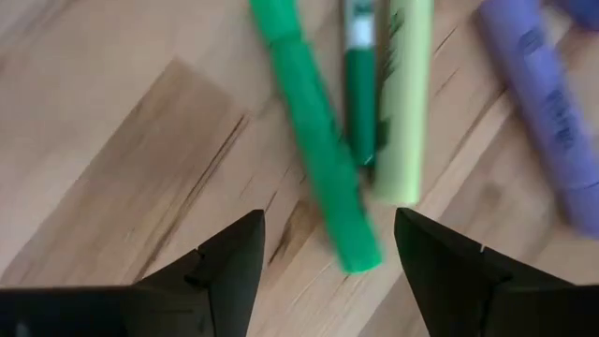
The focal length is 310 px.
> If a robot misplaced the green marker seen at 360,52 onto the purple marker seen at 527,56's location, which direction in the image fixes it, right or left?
left
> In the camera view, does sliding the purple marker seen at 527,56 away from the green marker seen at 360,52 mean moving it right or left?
right
